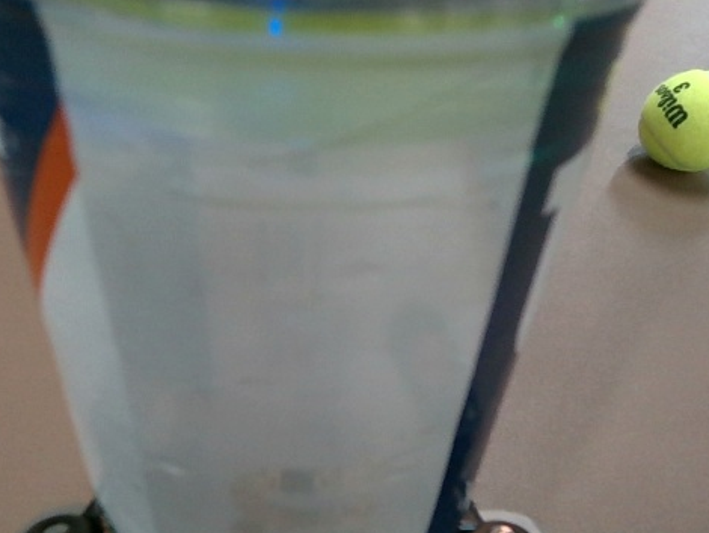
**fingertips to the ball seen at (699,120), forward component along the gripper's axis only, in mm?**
Still 226 mm.

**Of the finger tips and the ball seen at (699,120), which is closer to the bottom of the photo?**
The finger tips are nearer the bottom of the photo than the ball seen at (699,120).

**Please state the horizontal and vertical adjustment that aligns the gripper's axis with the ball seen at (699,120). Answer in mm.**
You'd move 252 mm to the right and 141 mm up.

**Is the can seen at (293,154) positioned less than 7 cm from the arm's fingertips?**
No.

